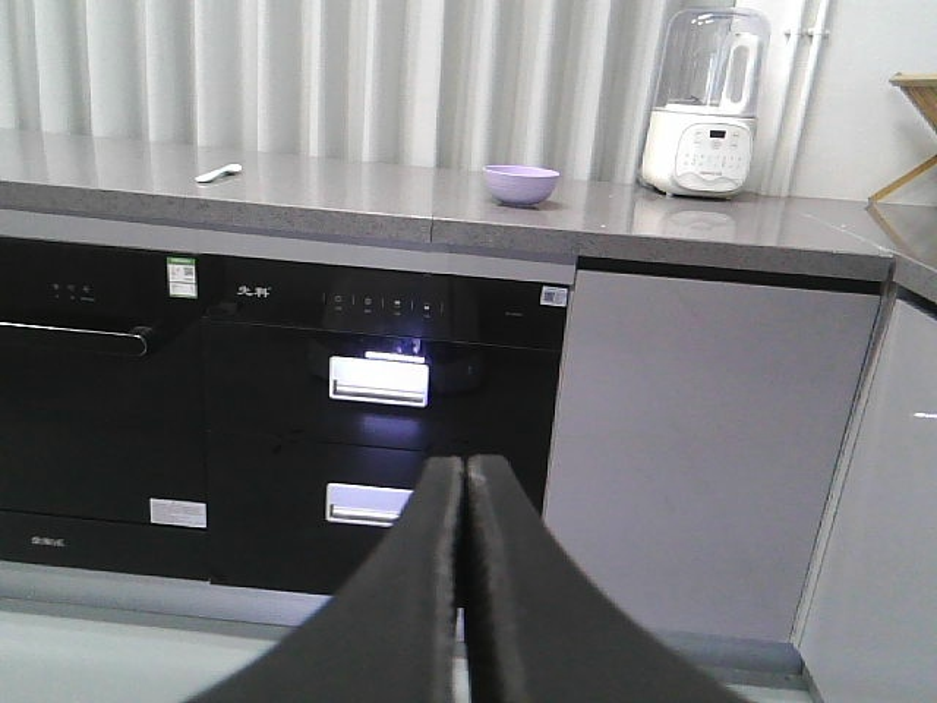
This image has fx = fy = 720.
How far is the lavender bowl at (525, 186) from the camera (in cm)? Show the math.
True size ≈ 11.6 cm
Opposite edges: (488, 186), (554, 186)
Size in the image = 554 − 488 = 66 px
Distance = focal length × true size ÷ size in the image = 720 × 11.6 ÷ 66 = 126.5 cm
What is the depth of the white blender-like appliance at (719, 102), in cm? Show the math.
True size ≈ 21.1 cm
Opposite edges: (655, 94), (756, 108)
Size in the image = √((756 − 655)² + (108 − 94)²) = 102 px
Distance = focal length × true size ÷ size in the image = 720 × 21.1 ÷ 102 = 148.9 cm
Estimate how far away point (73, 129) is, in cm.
176.0
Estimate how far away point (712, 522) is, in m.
1.25
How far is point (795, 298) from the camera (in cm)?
110.8
